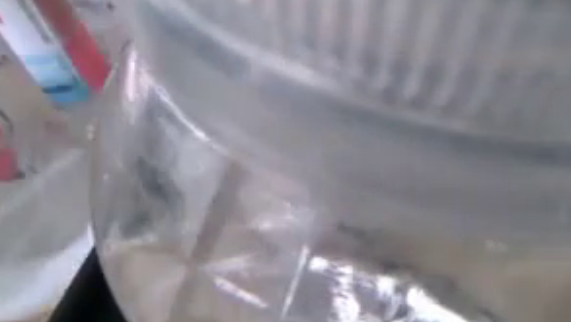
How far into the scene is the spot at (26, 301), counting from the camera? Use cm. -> About 41.3 centimetres from the camera.
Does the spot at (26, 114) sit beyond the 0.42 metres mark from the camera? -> Yes.
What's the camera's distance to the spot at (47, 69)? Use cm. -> It's roughly 47.1 centimetres from the lens.
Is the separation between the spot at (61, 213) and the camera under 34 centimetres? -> No.
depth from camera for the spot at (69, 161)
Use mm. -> 540 millimetres, roughly.
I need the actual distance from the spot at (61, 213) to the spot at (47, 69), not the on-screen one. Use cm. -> Close to 11.5 centimetres.
